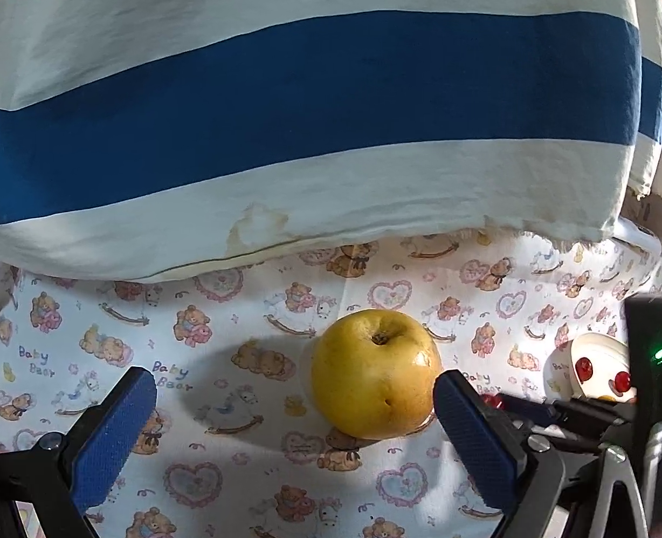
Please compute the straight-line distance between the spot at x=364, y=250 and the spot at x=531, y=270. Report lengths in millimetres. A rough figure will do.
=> 164 millimeters
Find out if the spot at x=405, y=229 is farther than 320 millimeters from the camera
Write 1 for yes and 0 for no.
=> 0
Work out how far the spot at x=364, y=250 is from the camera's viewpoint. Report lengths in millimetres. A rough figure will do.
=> 232 millimeters
